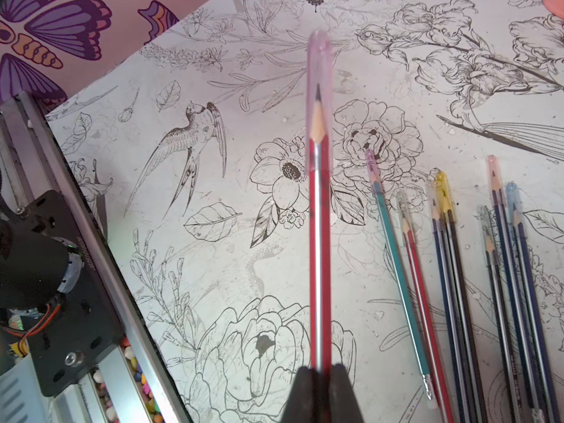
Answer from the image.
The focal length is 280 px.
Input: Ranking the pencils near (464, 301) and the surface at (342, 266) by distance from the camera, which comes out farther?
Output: the surface at (342, 266)
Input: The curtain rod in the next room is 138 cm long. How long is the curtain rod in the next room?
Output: 138 cm
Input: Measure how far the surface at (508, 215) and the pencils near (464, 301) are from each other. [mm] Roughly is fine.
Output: around 81 millimeters
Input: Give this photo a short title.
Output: Gripper holding a red pencil
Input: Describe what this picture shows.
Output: A gripper holds a red pencil with a clear pinkish cap above a white surface printed with flowers and a bird, with more capped pencils lying to the right and some machinery at the left.
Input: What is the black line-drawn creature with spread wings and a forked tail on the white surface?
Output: A bird, like a swallow
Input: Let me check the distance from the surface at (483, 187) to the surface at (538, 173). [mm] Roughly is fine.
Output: around 47 millimeters
